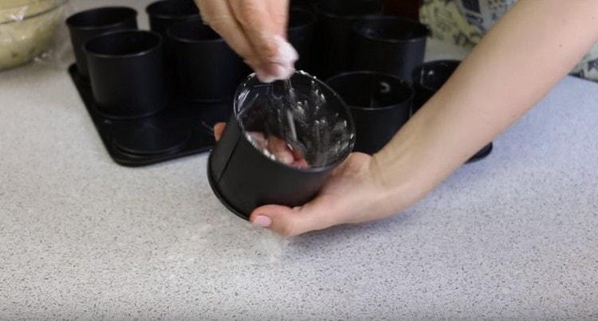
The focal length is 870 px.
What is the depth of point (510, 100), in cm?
61.0
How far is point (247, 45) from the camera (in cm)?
57.5
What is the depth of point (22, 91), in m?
0.826
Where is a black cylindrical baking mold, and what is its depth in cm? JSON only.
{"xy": [261, 170], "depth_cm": 56.9}
